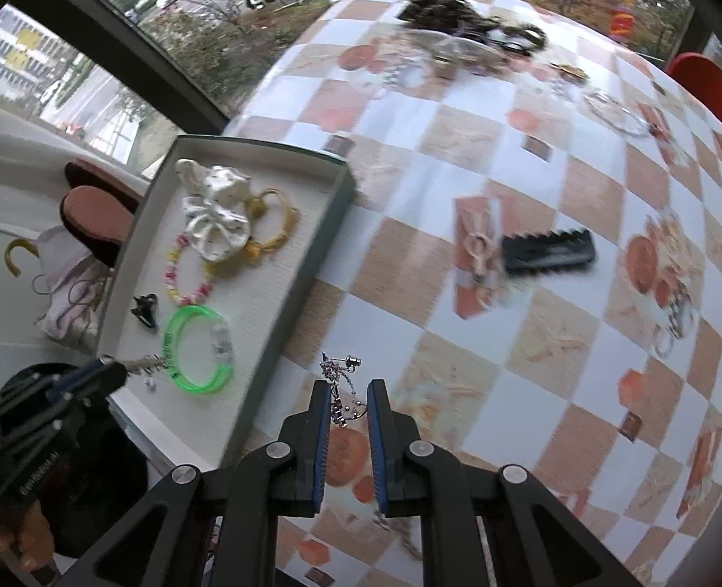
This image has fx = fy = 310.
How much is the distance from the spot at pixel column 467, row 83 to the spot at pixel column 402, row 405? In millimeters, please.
approximately 302 mm
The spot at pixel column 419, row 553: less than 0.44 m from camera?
yes
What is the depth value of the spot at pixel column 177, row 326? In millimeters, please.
approximately 249 mm
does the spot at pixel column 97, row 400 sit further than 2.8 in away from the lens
yes
